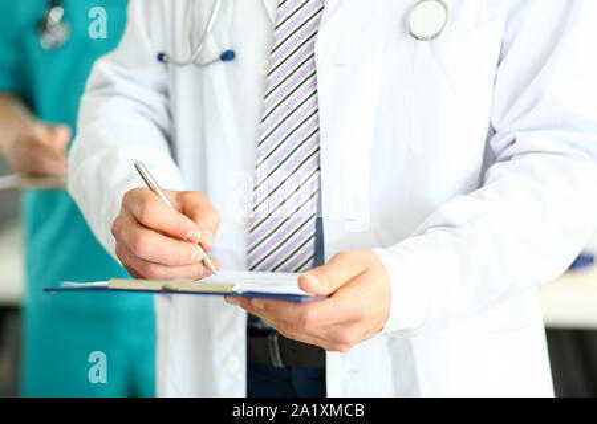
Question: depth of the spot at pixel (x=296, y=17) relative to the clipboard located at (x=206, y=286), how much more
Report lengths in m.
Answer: 0.24

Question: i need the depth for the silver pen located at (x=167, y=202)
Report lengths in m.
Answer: 1.19

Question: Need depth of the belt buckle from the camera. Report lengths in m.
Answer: 1.33

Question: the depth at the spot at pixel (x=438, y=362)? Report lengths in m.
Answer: 1.30

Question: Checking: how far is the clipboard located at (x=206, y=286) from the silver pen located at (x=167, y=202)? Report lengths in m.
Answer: 0.17

